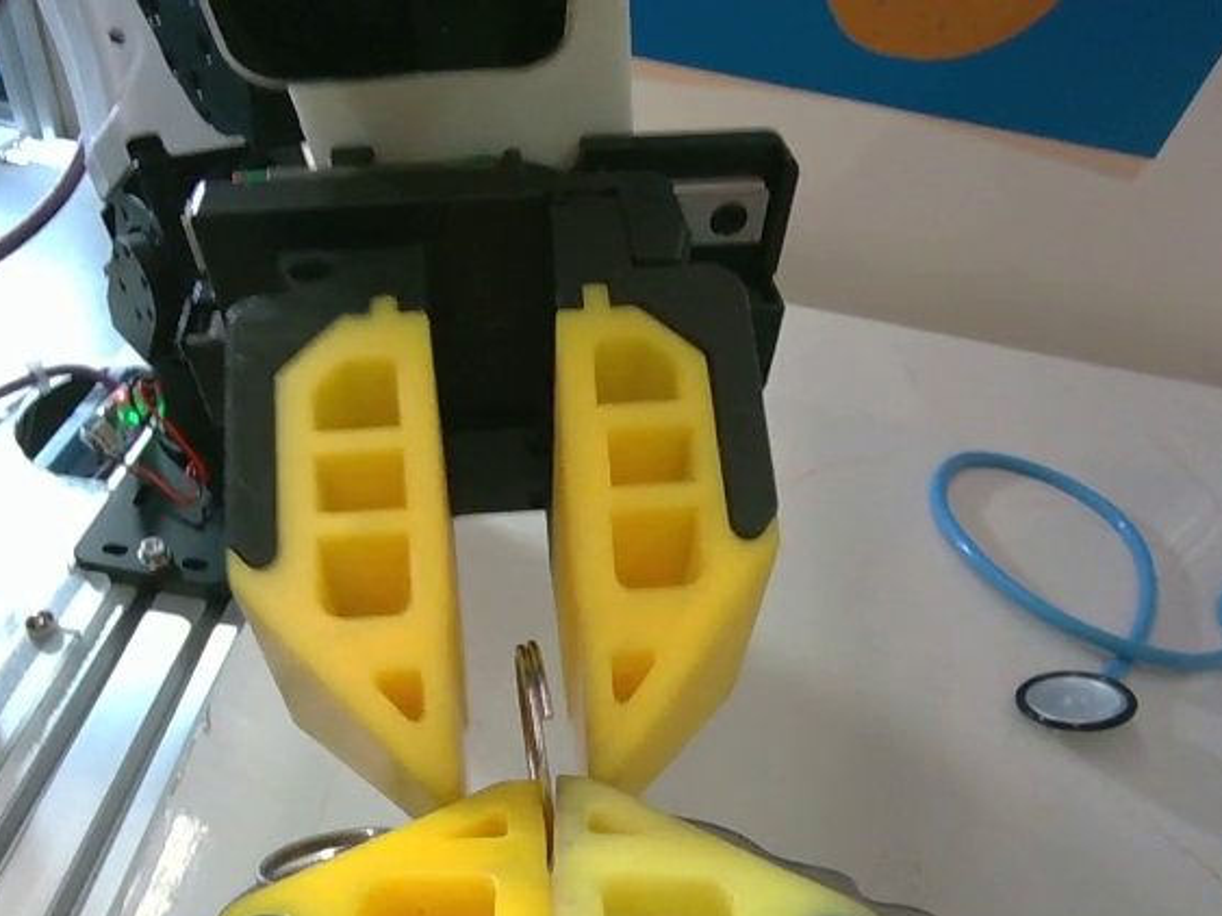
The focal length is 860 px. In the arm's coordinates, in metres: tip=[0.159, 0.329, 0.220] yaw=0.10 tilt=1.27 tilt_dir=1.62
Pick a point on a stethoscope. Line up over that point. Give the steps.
Stethoscope: pixel (1077, 700)
Spot straight below the gripper: below the image
Error right in the image ≈ 0.268 m
Error up in the image ≈ 0.171 m
Image right, in the arm's axes = (cos(yaw), sin(yaw)) = (cos(0.10), sin(0.10)) = (0.995, 0.100)
Image up, in the arm's axes = (-sin(yaw), cos(yaw)) = (-0.100, 0.995)
Move = error right * image right + error up * image up = 0.268 * (0.995, 0.100) + 0.171 * (-0.100, 0.995) = (0.250, 0.197) m
Target = tip + move = (0.159, 0.329) + (0.250, 0.197) = (0.409, 0.526) m
Distance to move = sqrt(0.250^2 + 0.197^2) = 0.318 m
Lined up already (within 0.02 m)? 0.318 >= 0.02, so no
